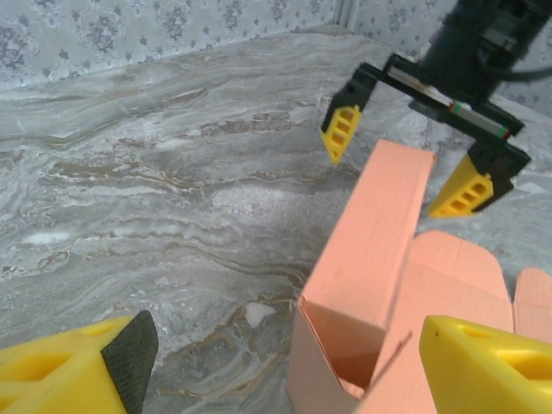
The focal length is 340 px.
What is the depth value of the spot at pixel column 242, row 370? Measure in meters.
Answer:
about 0.217 m
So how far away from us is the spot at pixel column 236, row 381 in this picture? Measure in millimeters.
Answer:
about 212 mm
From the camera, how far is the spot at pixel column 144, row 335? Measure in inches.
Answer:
about 3.4 in
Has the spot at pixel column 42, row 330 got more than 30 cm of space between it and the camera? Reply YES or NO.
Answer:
NO
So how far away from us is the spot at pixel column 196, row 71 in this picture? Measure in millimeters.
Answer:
about 504 mm
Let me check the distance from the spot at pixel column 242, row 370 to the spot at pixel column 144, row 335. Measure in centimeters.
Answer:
about 14.9 cm
